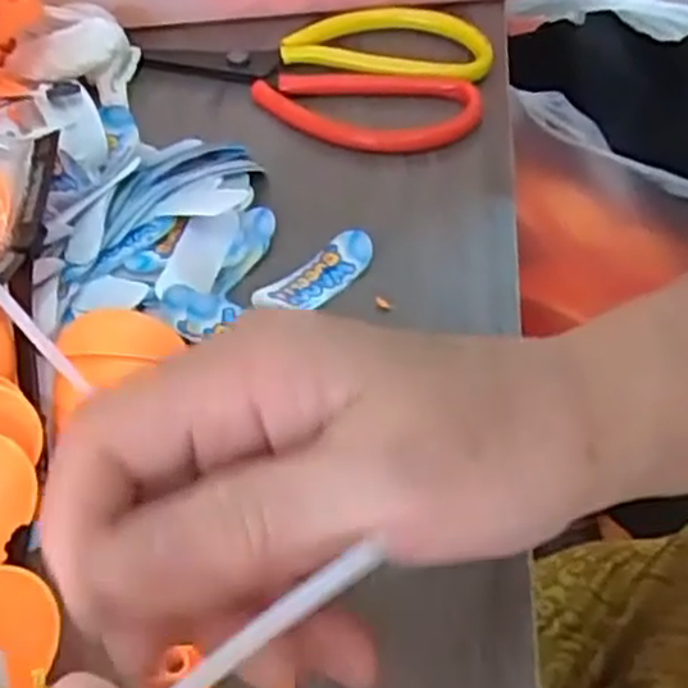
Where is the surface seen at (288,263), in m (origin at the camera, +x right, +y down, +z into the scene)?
(-0.019, -0.029, 0.322)

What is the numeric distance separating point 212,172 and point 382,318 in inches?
3.44

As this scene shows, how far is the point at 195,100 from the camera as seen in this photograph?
0.390 m

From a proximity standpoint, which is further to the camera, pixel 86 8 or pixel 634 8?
pixel 634 8

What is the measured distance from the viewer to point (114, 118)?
355 millimetres

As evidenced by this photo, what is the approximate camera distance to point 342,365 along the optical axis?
173mm

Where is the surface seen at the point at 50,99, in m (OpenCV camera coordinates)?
(-0.103, -0.086, 0.316)

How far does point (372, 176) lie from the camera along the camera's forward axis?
0.358 meters

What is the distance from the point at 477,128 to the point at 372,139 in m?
0.044

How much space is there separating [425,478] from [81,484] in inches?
2.51

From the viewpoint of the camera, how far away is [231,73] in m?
0.383

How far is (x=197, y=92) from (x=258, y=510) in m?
0.269

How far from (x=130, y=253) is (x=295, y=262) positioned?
5.7 centimetres

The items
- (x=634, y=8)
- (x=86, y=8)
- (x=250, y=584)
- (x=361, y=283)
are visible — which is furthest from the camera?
(x=634, y=8)

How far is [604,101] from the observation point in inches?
23.50

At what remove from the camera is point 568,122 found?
1.819ft

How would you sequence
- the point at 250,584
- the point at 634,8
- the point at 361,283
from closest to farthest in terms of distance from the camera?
1. the point at 250,584
2. the point at 361,283
3. the point at 634,8

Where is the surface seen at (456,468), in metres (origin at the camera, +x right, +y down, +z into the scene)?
(0.020, 0.022, 0.168)

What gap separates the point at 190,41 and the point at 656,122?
13.21 inches

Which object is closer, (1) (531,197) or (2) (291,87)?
(2) (291,87)

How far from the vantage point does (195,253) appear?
0.315 metres

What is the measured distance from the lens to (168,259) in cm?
31.0
